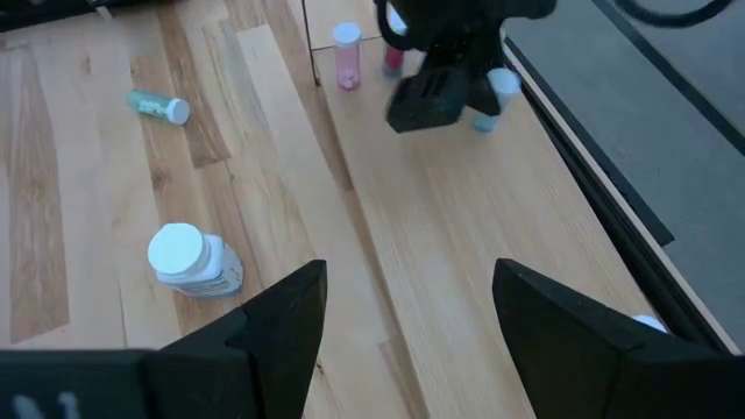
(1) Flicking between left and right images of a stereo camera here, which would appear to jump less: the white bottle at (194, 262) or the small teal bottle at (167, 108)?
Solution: the small teal bottle
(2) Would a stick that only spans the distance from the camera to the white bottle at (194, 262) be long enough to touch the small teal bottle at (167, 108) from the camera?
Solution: no
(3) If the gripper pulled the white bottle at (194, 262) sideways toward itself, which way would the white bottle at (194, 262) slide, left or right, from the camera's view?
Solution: right
